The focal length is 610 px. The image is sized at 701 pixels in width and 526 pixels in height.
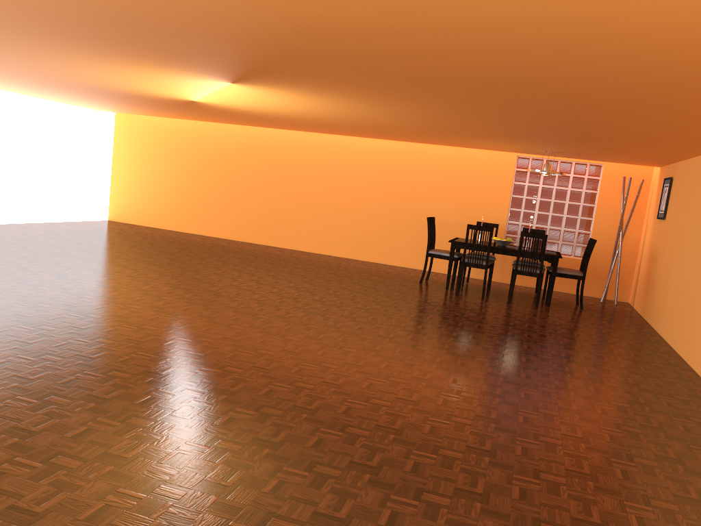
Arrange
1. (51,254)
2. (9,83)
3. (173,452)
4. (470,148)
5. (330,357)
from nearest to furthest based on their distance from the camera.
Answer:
(173,452) → (330,357) → (51,254) → (9,83) → (470,148)

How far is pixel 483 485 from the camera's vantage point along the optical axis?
93.0 inches

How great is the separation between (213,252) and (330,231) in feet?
6.11

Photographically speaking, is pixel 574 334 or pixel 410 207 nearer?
pixel 574 334

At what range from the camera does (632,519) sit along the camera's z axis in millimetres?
2237

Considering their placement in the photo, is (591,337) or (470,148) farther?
(470,148)

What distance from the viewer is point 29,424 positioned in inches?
94.8

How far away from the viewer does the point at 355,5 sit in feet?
7.02

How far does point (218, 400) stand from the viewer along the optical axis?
9.49ft

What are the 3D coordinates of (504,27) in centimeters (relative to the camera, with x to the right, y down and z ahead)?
(56, -85, 219)

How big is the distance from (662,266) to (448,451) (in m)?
4.66

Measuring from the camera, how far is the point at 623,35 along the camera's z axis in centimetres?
212

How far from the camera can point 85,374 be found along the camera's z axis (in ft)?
9.88

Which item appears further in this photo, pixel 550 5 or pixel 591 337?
pixel 591 337

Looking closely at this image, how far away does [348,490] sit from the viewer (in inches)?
86.4

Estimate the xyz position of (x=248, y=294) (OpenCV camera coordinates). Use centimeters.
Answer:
(-92, 28, 545)

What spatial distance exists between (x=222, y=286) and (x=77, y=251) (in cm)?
204

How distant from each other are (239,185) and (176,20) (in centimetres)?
661

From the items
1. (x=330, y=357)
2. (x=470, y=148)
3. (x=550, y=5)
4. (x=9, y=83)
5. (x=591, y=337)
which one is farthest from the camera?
(x=470, y=148)

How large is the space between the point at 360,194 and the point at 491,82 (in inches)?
217

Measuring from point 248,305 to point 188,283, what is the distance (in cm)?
90

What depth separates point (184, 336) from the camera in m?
3.88

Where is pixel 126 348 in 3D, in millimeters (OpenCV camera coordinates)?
(-1293, 492, 3503)
